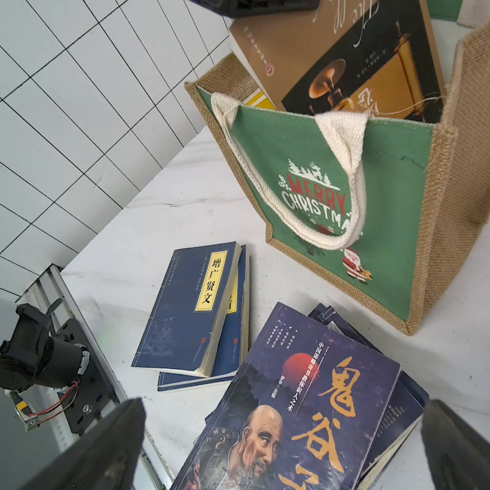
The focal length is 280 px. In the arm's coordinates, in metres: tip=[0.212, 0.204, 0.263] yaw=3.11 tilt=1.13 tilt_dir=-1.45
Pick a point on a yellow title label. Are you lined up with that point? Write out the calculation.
Yellow title label: at (210, 283)
Spot straight below the gripper: (350, 454)
Offset right in the image ≈ -0.182 m
Offset up in the image ≈ 0.201 m
Image right, in the arm's axes = (cos(yaw), sin(yaw)) = (cos(3.11), sin(3.11)) = (-1.000, 0.032)
Image up, in the arm's axes = (-sin(yaw), cos(yaw)) = (-0.032, -1.000)
Move = offset right × image right + offset up × image up = -0.182 × (-1.000, 0.032) + 0.201 × (-0.032, -1.000) = (0.176, -0.207) m
Target = tip + move = (0.212, 0.204) + (0.176, -0.207) = (0.388, -0.003) m
Length of the move = √(0.176² + (-0.207)²) = 0.272 m
Lined up (within 0.02 m)? 0.272 ≥ 0.02, so no
